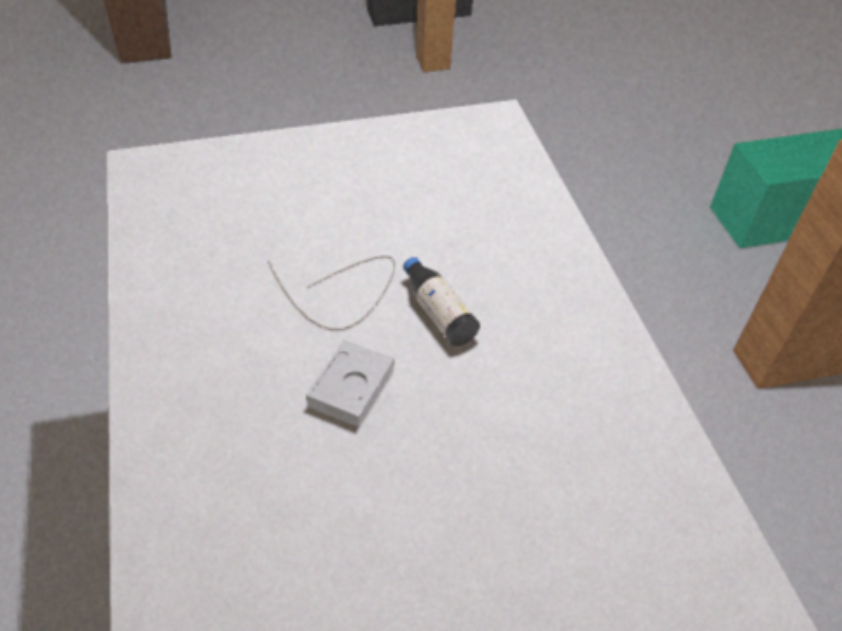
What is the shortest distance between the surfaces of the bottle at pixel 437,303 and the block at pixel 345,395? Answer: 8.9 cm
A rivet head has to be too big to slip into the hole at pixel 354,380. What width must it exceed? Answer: 3.5 cm
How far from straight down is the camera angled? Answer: 43°
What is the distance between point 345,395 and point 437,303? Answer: 20.7 cm
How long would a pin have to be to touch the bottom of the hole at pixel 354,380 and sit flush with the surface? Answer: 0.7 cm
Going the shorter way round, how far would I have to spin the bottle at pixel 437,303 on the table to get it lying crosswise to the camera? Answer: 60°
